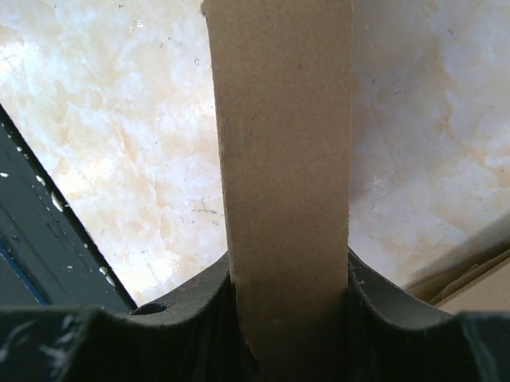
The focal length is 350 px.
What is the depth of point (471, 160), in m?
0.205
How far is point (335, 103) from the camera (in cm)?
7.5
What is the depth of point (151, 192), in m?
0.233
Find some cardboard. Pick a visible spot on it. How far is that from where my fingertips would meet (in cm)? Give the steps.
Where the fingertips would meet: pixel (293, 240), depth ≈ 14.9 cm
Cardboard: pixel (280, 39), depth ≈ 7.0 cm
Ahead = object depth - fingertip depth = 7.0 - 14.9 = -7.9 cm
Right of the fingertips ≈ -0.1 cm
Down from the fingertips ≈ -5.2 cm
Total distance = √(ahead² + right² + down²) = √((-7.9)² + (-0.1)² + (-5.2)²) = 9.5 cm
